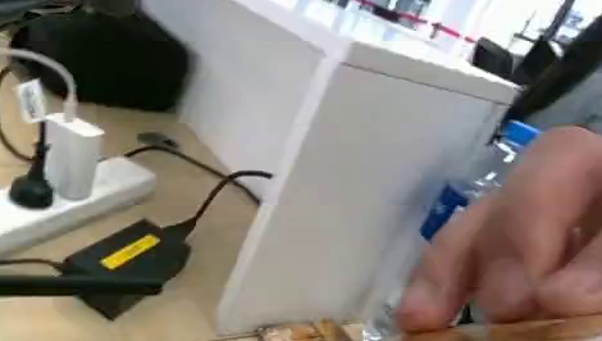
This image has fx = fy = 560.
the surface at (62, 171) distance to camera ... 50 cm
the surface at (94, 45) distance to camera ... 79 cm
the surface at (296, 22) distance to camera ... 42 cm
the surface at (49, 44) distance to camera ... 75 cm
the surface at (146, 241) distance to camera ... 51 cm
